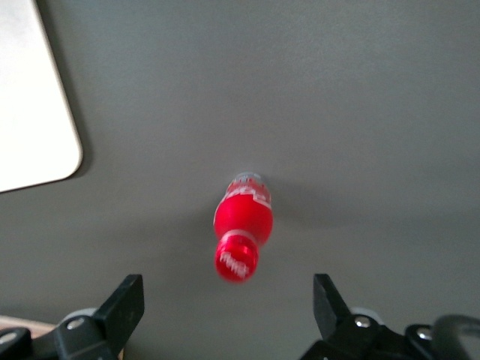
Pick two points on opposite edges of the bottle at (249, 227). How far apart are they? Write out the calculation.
Physical size ≈ 4.5 cm
Opposite edges: (214, 227), (271, 227)
Apparent size = 271 - 214 = 57 px
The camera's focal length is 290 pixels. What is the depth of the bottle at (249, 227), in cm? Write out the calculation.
Depth = focal length · physical size / apparent size = 290 · 4.5 / 57 = 22.9 cm
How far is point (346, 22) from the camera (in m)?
0.31
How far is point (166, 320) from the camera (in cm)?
38.6
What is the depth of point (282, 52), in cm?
31.8
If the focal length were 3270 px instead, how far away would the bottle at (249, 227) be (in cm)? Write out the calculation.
Depth = focal length · physical size / apparent size = 3270 · 4.5 / 57 = 258.2 cm
